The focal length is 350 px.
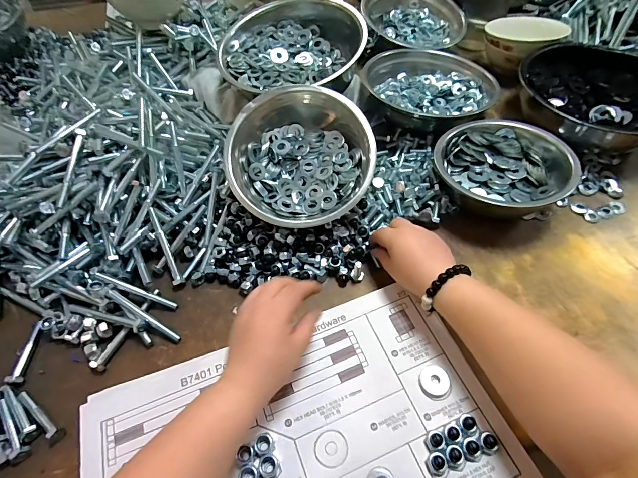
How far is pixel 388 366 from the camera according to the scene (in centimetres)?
36.3

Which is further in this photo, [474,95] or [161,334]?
[474,95]

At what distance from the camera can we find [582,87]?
59.0 cm

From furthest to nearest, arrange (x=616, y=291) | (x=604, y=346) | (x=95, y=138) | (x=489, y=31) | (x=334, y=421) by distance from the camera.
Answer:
(x=489, y=31), (x=95, y=138), (x=616, y=291), (x=604, y=346), (x=334, y=421)

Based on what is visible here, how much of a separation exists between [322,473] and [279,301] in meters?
0.160

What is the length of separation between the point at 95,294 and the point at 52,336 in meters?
0.072

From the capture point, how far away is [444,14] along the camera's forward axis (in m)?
0.718

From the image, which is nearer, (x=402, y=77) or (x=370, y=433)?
(x=370, y=433)

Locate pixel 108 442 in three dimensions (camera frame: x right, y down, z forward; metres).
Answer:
(-0.201, 0.195, 0.331)

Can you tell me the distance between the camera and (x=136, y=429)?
0.342 meters

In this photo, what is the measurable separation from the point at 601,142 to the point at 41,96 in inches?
36.41

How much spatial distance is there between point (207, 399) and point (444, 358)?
0.784ft

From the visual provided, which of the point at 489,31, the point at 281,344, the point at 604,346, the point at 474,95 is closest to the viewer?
the point at 281,344

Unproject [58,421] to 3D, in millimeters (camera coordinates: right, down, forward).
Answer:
(-272, 190, 361)

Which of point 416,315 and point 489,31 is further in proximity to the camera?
point 489,31

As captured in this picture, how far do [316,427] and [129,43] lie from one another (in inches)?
25.72

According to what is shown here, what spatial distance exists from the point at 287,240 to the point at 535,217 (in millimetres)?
350

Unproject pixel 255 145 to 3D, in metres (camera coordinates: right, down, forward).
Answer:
(-0.087, -0.127, 0.472)

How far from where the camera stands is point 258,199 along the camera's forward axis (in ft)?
1.472

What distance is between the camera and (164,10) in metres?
0.578

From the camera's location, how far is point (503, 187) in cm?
48.5

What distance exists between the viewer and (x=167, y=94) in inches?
23.07

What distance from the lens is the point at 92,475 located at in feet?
1.033
